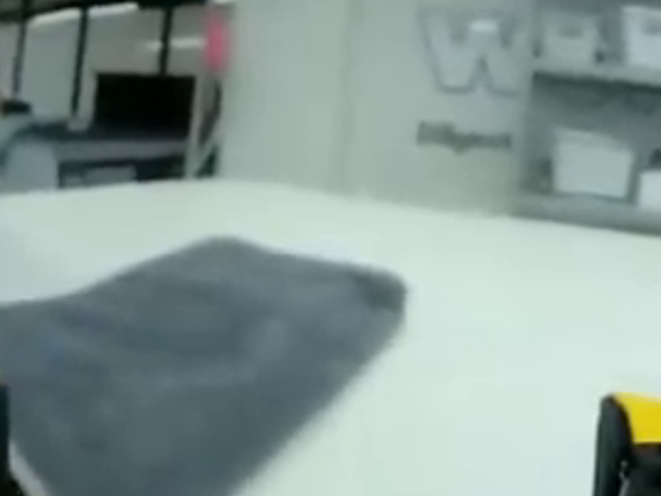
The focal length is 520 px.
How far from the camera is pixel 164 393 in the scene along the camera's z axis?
228 mm

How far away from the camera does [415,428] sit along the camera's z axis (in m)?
0.260

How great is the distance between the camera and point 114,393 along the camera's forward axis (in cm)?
21.7

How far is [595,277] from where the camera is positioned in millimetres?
593

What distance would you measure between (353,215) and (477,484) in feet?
2.386

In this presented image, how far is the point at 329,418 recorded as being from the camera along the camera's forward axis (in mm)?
264

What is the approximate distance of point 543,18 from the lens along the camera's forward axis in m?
1.947

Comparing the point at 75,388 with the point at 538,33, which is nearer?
the point at 75,388

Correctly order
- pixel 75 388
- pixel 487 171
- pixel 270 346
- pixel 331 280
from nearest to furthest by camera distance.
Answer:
pixel 75 388
pixel 270 346
pixel 331 280
pixel 487 171

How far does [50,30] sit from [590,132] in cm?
448.6

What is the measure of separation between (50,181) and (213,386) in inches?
88.67

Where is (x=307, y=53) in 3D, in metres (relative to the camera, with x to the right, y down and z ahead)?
(-0.119, -1.054, 2.703)

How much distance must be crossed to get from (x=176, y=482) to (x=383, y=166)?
2.597 metres

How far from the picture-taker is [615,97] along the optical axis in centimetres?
226.6

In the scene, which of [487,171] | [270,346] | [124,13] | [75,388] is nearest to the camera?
[75,388]

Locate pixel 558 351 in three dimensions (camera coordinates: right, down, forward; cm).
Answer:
(17.2, 8.4, 36.7)

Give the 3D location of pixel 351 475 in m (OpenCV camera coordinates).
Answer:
(0.011, 0.101, 0.217)

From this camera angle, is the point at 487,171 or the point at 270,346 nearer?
the point at 270,346

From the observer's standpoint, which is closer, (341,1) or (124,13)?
(341,1)

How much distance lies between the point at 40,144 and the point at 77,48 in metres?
2.459

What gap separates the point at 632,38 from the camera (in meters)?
1.704

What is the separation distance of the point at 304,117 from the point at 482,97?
957mm

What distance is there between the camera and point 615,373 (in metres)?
0.323
